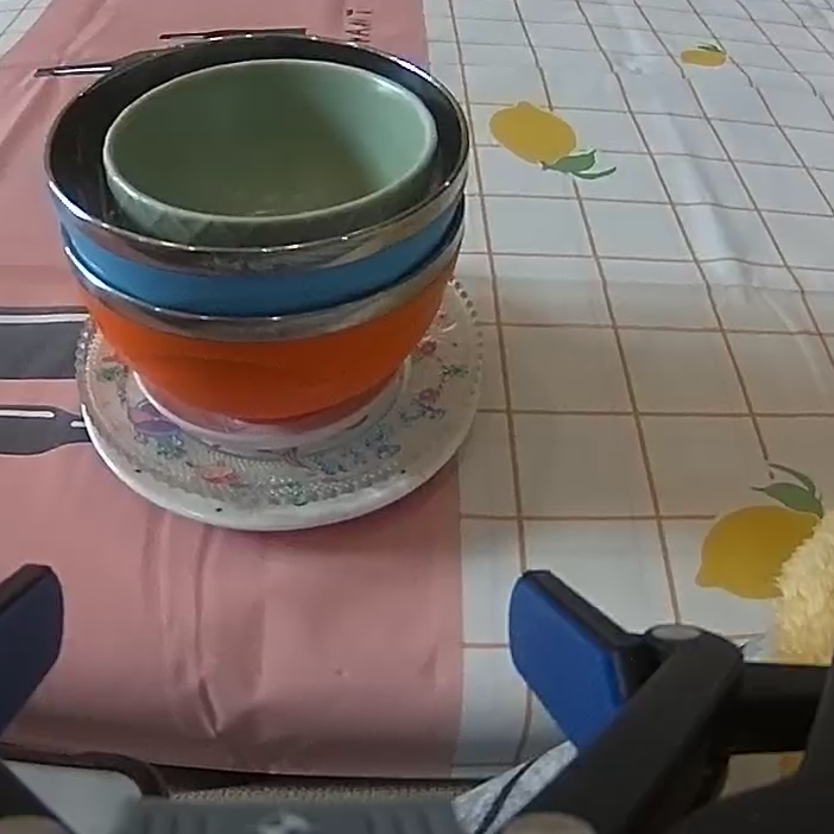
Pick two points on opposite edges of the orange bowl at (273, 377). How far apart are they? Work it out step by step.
True size ≈ 8.9 cm
Opposite edges: (125, 361), (425, 330)
Size in pixels = sqrt((425 - 125)^2 + (361 - 330)^2) = 302 px
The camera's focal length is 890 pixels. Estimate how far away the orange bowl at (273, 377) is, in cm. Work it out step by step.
Depth = focal length * true size / size in pixels = 890 * 8.9 / 302 = 26.2 cm
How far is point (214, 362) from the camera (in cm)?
24.5
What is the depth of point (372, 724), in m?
0.24
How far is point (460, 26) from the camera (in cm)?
56.4
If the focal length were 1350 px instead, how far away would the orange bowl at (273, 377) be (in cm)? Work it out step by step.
Depth = focal length * true size / size in pixels = 1350 * 8.9 / 302 = 39.8 cm
